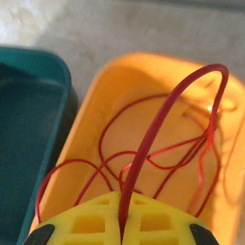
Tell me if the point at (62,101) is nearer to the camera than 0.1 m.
no
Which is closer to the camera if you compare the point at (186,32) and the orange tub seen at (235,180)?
That would be the orange tub seen at (235,180).
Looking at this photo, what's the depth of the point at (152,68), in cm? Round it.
It's about 24 cm away.
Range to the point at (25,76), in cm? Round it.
29 cm, roughly.
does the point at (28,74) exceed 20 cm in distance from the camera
yes
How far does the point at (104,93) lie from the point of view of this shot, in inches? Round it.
About 9 in from the camera.
